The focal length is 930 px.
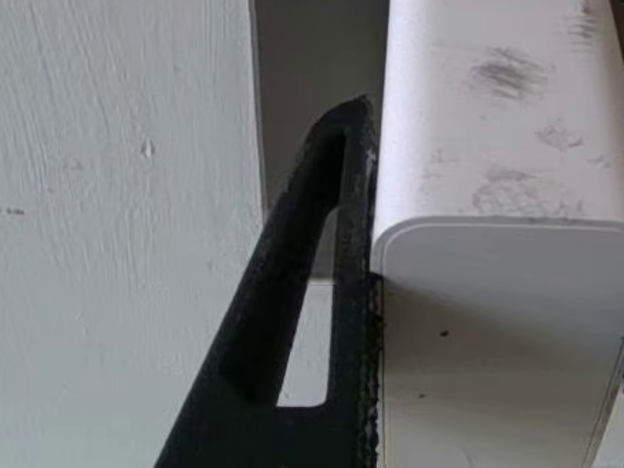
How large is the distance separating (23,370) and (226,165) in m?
0.066

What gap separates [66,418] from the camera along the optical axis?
0.670ft

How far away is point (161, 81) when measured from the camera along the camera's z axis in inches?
6.22

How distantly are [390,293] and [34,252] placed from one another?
0.100 meters

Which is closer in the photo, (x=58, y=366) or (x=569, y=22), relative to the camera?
(x=569, y=22)

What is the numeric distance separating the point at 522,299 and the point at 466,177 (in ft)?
0.049

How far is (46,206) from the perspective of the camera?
173 millimetres

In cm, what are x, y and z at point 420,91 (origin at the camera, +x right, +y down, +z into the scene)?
(1.3, -1.6, 10.5)

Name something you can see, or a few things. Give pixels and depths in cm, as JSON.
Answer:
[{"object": "white adapter", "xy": [508, 215], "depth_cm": 9.1}]

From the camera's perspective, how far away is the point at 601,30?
0.110 metres

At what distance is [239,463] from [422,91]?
4.8 centimetres

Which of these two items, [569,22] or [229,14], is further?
[229,14]

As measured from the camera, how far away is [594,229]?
90 mm

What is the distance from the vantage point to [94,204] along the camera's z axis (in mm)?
173

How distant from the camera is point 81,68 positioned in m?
0.157

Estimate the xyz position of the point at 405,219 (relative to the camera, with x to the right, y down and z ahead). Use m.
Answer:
(0.010, -0.002, 0.092)

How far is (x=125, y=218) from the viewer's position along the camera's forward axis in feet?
0.572

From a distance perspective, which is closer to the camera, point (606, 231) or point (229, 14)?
point (606, 231)
